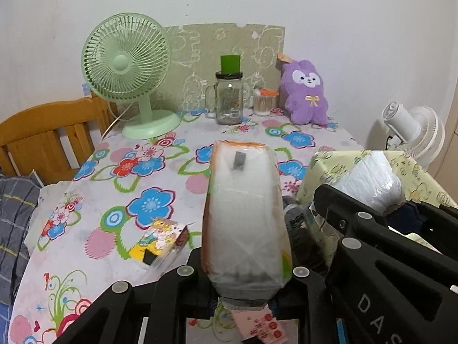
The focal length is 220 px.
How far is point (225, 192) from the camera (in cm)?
6.8
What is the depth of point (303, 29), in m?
0.56
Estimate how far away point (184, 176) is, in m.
0.39
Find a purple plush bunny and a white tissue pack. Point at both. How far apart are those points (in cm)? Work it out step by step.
Purple plush bunny: pixel (306, 104), depth ≈ 56.4 cm
White tissue pack: pixel (246, 260), depth ≈ 6.0 cm
Offset across the image ≈ 29.0 cm
Depth offset = 56.4 - 6.0 = 50.4 cm
Total distance = √(offset across the image² + depth offset²) = √(29.0² + 50.4²) = 58.1 cm
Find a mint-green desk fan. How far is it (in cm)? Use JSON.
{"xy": [126, 54], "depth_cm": 34.8}
